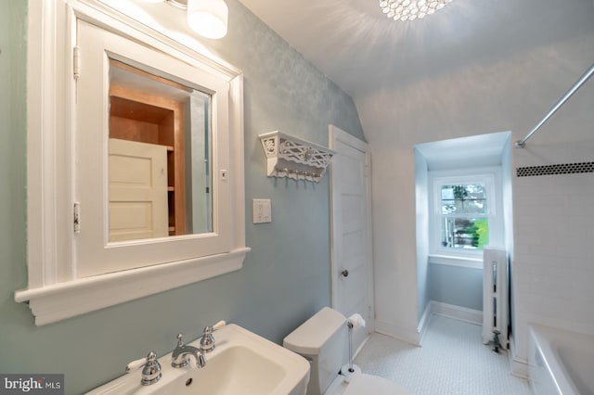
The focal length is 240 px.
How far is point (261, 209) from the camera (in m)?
1.283
